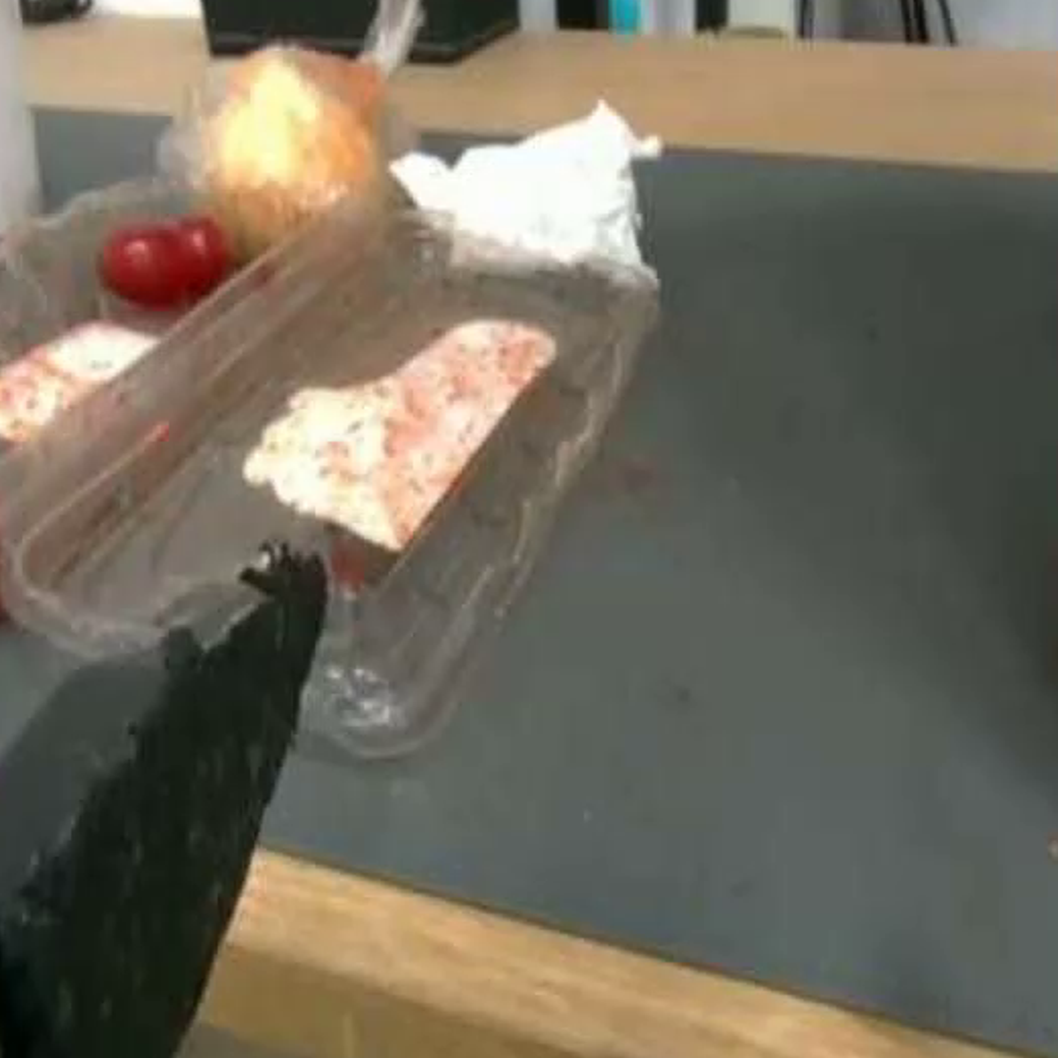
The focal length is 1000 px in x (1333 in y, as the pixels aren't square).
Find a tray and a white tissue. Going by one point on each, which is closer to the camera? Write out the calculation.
Tray: pixel (159, 534), depth ≈ 25.9 cm
White tissue: pixel (552, 194), depth ≈ 38.8 cm
Depths: 25.9 < 38.8
Closer: tray
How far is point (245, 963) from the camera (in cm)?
18.2
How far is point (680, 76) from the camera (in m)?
0.633
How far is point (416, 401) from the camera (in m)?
0.292
